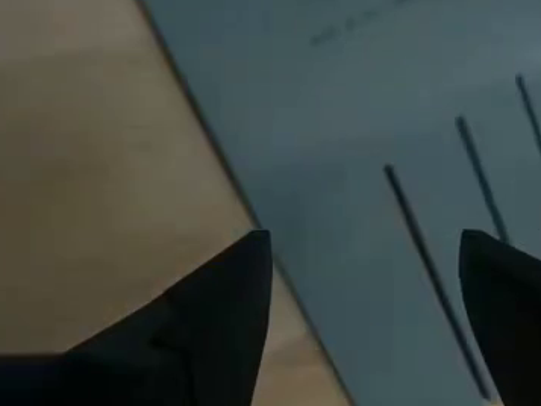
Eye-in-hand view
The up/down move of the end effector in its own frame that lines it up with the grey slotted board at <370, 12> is 4.8 centimetres up.
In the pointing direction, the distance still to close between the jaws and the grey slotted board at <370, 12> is 7.1 centimetres.
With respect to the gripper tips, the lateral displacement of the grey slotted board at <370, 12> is 0.4 centimetres right.
